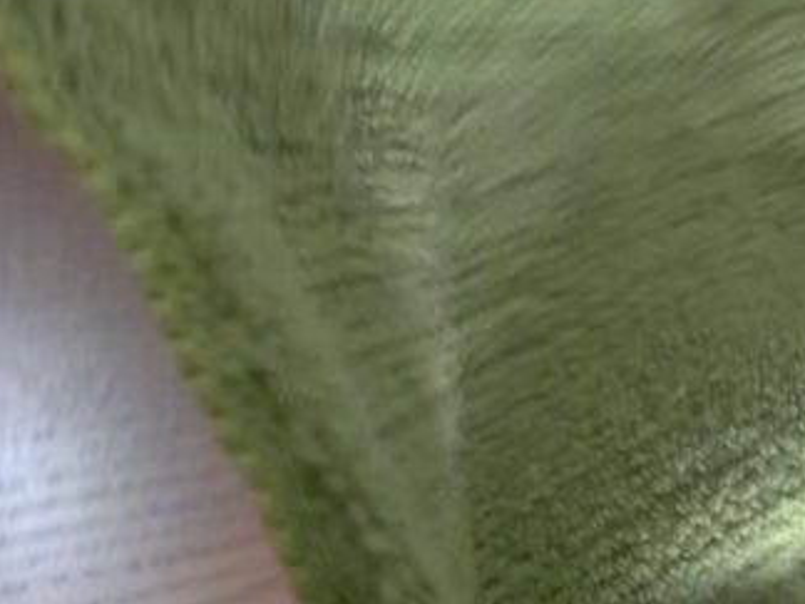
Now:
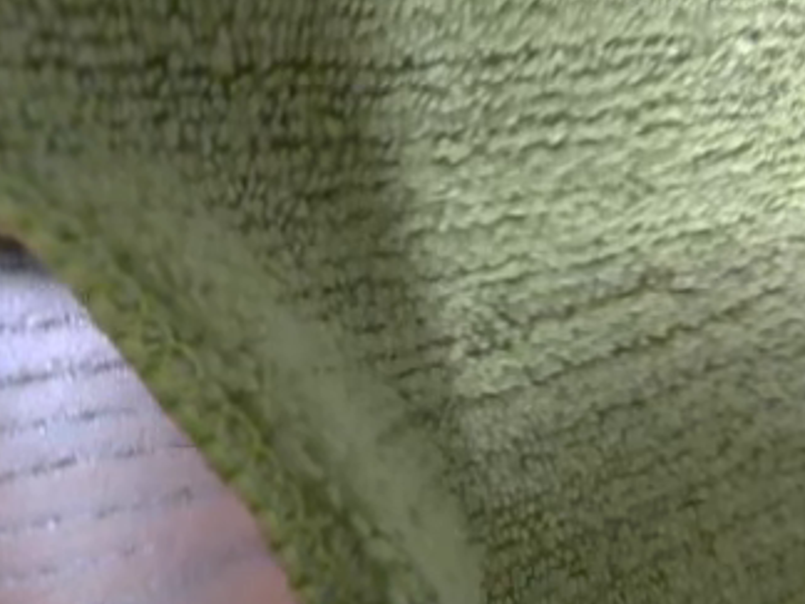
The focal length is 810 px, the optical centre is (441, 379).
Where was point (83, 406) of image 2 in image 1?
[31, 556]
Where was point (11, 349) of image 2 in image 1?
out of view
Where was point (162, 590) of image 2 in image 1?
out of view
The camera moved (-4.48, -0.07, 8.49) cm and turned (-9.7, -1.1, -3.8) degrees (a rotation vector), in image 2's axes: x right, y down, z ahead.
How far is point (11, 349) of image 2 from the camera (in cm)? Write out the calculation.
Same point in image 1: out of view, so can't triangulate
Depth by eye ~ 8.1 cm
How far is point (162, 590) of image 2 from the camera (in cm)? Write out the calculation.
Same point in image 1: out of view, so can't triangulate
Depth by eye ~ 12.2 cm
